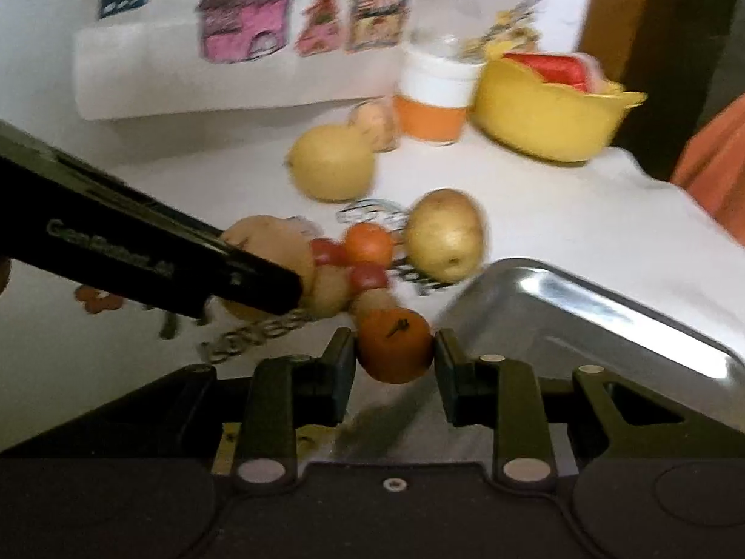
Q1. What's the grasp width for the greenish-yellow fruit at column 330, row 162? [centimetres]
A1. 6.0 cm

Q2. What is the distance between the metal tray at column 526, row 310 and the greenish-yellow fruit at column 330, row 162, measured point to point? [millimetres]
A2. 157 mm

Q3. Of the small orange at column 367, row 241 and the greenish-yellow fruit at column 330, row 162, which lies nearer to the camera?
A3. The small orange

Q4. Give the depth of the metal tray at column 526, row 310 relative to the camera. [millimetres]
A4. 260 mm

